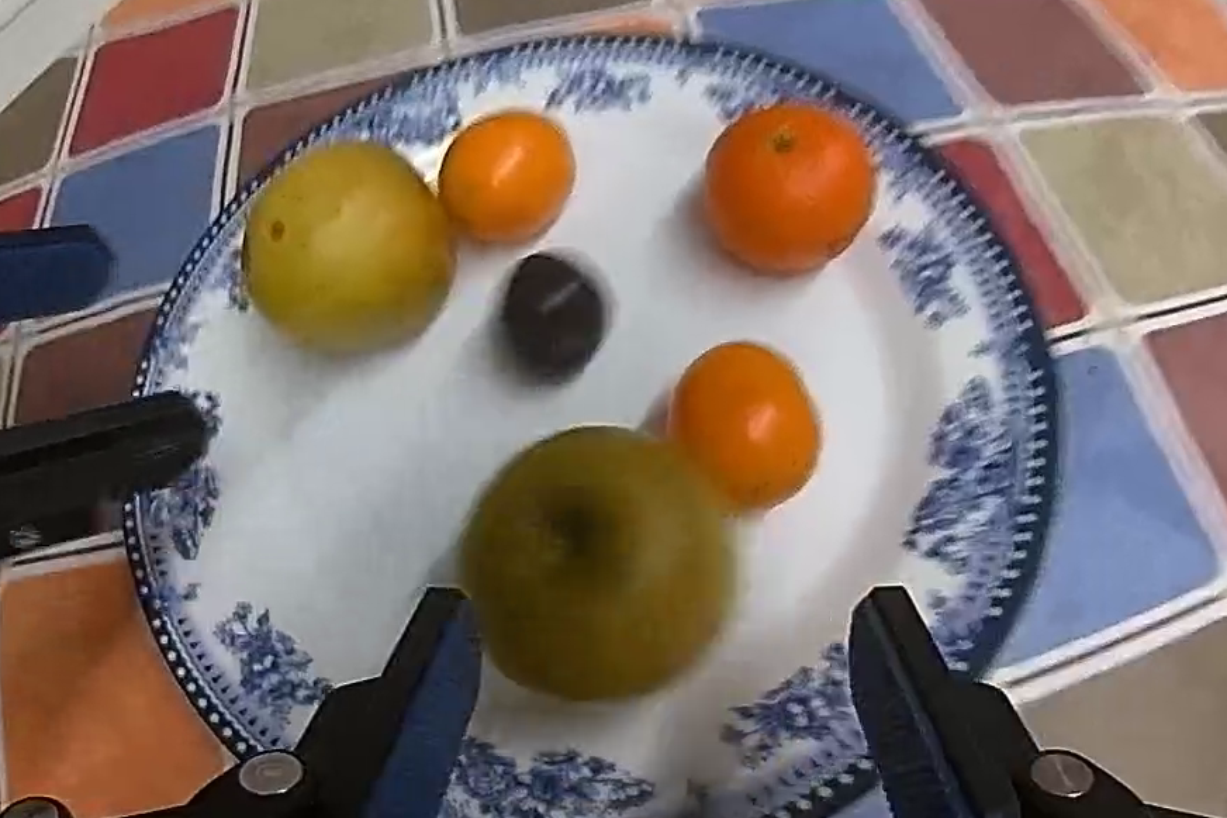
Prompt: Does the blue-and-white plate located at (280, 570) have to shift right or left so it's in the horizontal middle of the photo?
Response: right

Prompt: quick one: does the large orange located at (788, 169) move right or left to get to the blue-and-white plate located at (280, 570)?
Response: left

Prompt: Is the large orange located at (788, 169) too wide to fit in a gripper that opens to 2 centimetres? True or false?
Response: True

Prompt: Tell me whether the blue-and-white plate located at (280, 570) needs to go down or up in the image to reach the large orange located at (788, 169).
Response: up

